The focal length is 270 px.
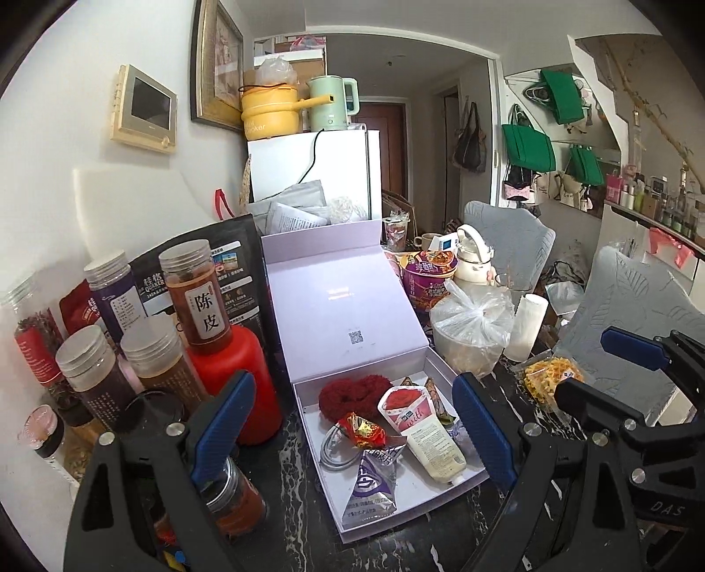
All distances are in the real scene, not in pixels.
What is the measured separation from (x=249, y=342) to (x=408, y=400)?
0.214 metres

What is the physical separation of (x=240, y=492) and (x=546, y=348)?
1.936ft

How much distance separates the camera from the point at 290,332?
0.402 meters

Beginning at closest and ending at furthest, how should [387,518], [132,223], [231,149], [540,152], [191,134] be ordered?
[387,518]
[132,223]
[191,134]
[231,149]
[540,152]

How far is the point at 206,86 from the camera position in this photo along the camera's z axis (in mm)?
487

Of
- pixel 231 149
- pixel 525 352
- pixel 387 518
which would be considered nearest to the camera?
pixel 387 518

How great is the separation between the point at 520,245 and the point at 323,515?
0.809 m

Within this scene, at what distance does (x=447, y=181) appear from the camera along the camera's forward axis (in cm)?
281.8

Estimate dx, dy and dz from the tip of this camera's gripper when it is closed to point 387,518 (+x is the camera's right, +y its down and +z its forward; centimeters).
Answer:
(3.6, 17.7, 6.3)

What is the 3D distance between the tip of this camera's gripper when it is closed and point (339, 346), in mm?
271

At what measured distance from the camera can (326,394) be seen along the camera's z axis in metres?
0.342

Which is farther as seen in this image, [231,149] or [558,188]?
[558,188]

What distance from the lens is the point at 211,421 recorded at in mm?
76

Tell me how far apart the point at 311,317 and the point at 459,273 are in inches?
14.05

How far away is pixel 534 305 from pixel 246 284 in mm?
463

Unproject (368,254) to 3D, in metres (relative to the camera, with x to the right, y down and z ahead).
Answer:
(0.032, -0.081, 0.506)

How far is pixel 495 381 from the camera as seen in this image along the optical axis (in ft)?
1.333

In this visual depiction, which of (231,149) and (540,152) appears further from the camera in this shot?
(540,152)

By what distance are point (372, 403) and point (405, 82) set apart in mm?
3358

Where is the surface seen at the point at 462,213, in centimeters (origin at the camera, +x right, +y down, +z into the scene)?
(114.5, -86.8, 252.3)

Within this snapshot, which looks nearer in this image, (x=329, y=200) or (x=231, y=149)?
(x=329, y=200)

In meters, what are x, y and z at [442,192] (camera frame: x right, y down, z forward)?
(1.106, -1.269, 2.964)

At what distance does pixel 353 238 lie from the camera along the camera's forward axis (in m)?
0.498

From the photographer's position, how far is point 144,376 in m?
0.176

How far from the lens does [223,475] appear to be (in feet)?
0.606

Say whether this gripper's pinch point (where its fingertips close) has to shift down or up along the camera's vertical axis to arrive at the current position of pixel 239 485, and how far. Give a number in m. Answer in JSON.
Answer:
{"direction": "down", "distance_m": 0.146}

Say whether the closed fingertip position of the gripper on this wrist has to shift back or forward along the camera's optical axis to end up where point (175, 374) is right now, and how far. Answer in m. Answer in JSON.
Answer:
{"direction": "forward", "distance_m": 0.063}
